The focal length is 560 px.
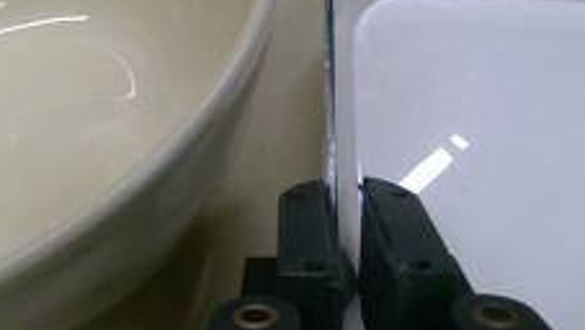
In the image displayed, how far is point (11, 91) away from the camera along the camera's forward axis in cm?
14.6

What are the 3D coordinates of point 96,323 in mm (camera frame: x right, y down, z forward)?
(-41, 33, 115)

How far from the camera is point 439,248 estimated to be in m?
0.08

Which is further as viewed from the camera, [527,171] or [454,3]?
[454,3]

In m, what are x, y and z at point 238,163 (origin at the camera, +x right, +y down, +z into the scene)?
(-0.013, 0.000, 0.136)

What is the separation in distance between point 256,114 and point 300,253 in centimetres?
6.8

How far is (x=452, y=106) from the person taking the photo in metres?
0.14

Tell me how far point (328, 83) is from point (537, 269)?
5.4 centimetres

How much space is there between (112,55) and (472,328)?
0.401 ft

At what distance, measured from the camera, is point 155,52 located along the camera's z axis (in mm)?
154

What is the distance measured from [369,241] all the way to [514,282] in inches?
1.43

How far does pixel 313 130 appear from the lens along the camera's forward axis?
136 mm

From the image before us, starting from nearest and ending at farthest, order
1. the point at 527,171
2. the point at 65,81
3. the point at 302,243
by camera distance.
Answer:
the point at 302,243
the point at 527,171
the point at 65,81

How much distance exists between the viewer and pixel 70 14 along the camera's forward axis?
0.16 metres

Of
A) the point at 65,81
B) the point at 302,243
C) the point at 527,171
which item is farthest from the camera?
the point at 65,81

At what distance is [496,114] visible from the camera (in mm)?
135

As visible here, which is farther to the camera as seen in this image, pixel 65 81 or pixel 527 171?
pixel 65 81

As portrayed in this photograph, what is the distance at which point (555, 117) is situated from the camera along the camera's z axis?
0.446 ft

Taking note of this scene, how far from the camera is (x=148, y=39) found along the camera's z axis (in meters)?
0.16

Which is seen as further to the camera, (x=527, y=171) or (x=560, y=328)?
(x=527, y=171)

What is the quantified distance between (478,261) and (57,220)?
9.2 cm

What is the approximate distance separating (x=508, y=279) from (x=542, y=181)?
0.03 metres

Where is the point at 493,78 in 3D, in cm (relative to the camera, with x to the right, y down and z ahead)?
(5.1, -2.2, 14.3)
